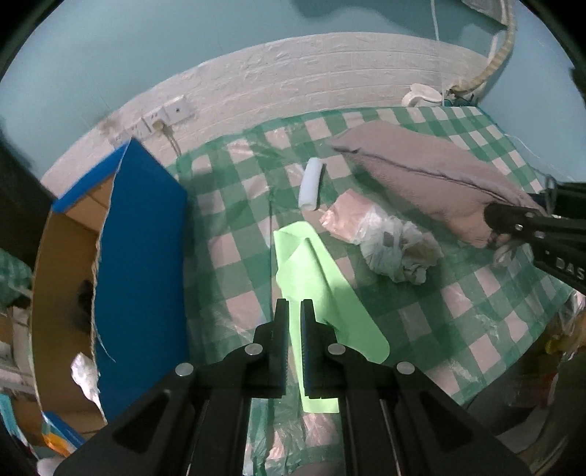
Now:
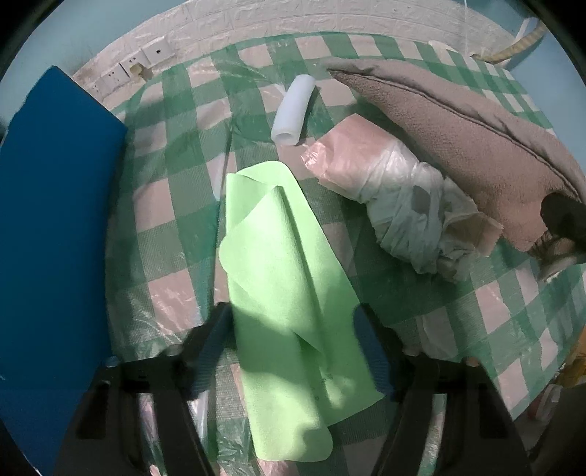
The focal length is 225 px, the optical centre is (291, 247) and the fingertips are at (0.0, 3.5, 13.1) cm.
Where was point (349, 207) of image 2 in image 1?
[349, 248]
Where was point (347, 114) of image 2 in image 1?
[345, 187]
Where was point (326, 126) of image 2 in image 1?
[333, 195]
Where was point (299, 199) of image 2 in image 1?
[320, 245]
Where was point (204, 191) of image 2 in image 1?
[259, 241]
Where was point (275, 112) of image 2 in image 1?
[298, 188]
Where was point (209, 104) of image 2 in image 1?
[251, 178]
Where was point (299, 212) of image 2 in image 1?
[320, 253]
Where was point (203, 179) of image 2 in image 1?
[257, 233]
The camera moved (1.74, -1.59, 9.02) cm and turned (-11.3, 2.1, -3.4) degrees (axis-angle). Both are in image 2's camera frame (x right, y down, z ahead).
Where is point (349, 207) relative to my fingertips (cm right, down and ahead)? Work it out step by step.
Same point in image 1: (349, 248)
Lens distortion: small
Corrected for the turn = (349, 248) rotated by (11.3, -2.1, 3.4) degrees = (342, 207)
Parallax in x = 342 − 349 = -7 px, too small to triangulate
Estimated depth ≈ 13.7 cm
Right of the camera = (x − centre x) × depth / focal length = (349 − 291) × 13.7 / 225 = 3.5 cm
Down from the camera = (y − centre y) × depth / focal length = (207 − 247) × 13.7 / 225 = -2.4 cm
From the fingertips = (right, down, depth) − fingertips = (3.5, -2.4, 13.7) − (0.0, 3.5, 13.1) = (3.5, -5.9, 0.6) cm
Between the fingers? no
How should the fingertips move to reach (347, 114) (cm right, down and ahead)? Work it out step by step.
Same point in image 1: (345, 187)
Lens distortion: too large to triangulate
Estimated depth ≈ 15.5 cm
Right of the camera ≈ 4.5 cm
Down from the camera ≈ -10.7 cm
From the fingertips = (right, down, depth) − fingertips = (4.5, -10.7, 15.5) − (0.0, 3.5, 13.1) = (4.5, -14.2, 2.4) cm
Between the fingers? no
